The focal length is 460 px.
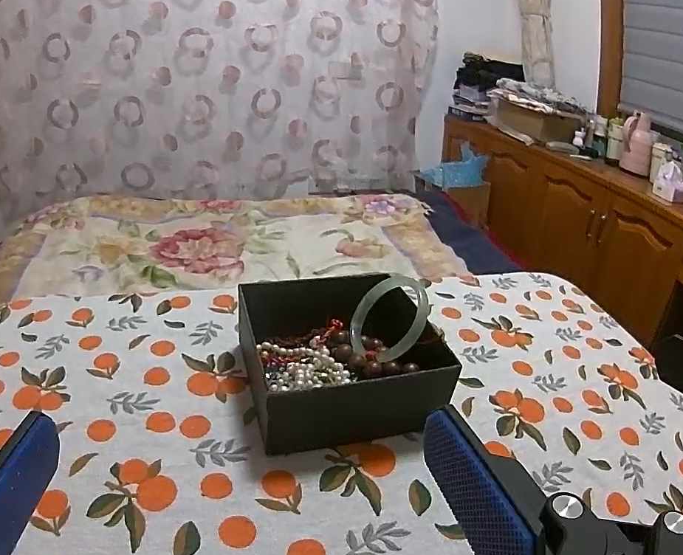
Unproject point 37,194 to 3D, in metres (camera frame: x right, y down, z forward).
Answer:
(-1.461, -0.424, 1.830)

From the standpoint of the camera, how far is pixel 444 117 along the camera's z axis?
2.373 m

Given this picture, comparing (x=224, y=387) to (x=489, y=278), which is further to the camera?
(x=489, y=278)

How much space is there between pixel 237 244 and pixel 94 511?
1.052 m

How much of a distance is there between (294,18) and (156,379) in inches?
80.08

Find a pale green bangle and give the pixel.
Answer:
(390,318)

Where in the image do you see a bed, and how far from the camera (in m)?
(228, 244), 1.221 m

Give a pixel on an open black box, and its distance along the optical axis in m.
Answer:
(354, 410), 0.270 m

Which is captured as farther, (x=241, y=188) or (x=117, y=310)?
(x=241, y=188)

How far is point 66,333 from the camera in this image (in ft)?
1.150

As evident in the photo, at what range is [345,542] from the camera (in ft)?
0.729

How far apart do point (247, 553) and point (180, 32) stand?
2.101 metres

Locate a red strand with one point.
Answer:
(320, 332)

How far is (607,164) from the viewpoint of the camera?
163.8 centimetres

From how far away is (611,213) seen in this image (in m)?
1.399

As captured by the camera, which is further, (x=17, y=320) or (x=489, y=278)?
(x=489, y=278)

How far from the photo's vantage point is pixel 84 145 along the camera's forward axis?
1.819 m

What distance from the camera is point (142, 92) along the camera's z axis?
1.814 metres

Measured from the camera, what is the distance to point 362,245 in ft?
4.226

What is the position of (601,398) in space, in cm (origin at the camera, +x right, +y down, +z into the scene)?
(23.8, 10.2, 34.9)

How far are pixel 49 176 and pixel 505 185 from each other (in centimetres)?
214.4
